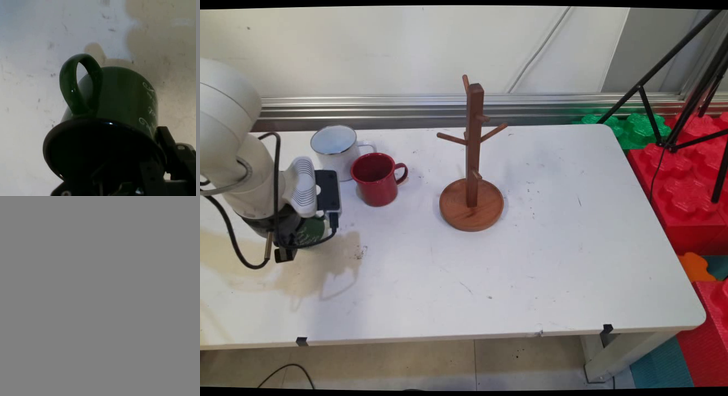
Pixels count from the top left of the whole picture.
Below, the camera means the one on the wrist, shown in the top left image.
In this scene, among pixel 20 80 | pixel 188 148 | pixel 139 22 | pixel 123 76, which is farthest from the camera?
pixel 20 80

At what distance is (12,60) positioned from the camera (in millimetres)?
294

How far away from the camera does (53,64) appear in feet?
0.908

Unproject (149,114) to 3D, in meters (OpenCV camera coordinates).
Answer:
(0.034, 0.011, 0.160)

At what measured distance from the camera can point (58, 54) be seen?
26.9 centimetres

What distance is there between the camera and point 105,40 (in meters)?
0.244

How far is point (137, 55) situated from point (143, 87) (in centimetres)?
6.8

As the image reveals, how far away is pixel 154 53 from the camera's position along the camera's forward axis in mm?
232

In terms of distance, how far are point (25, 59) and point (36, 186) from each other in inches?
7.60

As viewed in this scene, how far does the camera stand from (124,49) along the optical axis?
0.241 meters

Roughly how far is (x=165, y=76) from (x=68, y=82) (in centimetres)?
13.0

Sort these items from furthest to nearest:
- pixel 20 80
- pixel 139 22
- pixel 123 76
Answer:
pixel 20 80, pixel 139 22, pixel 123 76

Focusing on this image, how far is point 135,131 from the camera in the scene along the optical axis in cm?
13.6

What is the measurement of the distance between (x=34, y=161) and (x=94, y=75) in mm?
219

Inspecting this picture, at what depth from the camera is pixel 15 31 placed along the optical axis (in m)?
0.277

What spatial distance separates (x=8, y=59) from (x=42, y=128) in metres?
0.093

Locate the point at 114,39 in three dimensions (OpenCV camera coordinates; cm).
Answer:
(1.6, -5.7, 24.1)

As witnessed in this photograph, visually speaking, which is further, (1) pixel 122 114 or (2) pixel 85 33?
(2) pixel 85 33

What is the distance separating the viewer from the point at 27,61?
0.940ft

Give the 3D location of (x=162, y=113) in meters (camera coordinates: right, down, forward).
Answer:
(0.067, 0.016, 0.253)

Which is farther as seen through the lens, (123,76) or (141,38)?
(141,38)

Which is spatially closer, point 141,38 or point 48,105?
point 141,38

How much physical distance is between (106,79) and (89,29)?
3.60 inches
